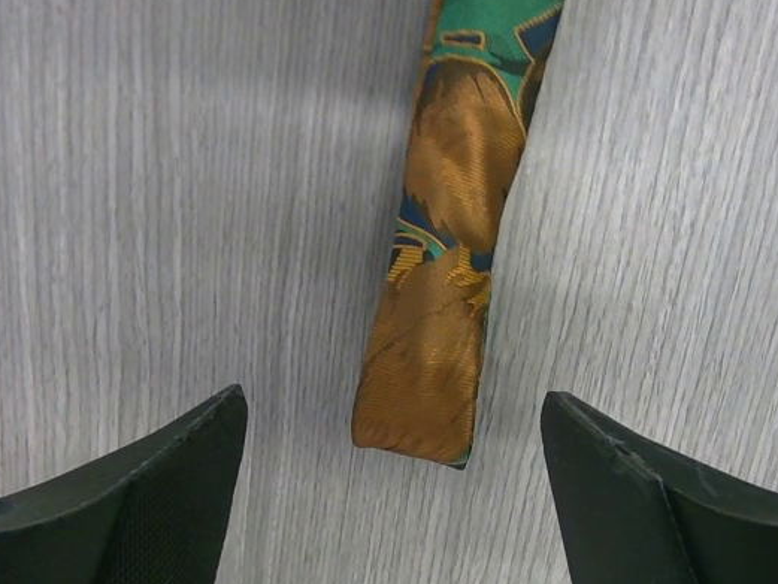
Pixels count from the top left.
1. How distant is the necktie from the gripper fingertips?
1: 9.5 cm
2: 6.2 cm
1: 9.5 cm
